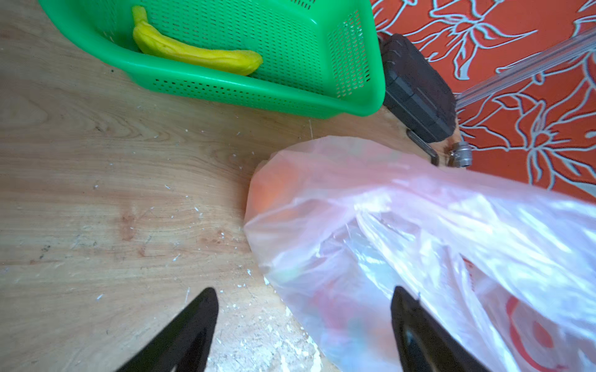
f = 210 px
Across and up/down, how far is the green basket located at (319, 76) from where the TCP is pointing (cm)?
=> 3.7 to the right / 7.2 up
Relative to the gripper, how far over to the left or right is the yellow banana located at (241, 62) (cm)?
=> 8.0 to the left
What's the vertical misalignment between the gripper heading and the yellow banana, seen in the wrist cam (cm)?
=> 9.3 up
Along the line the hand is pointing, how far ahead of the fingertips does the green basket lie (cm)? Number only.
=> 36.9
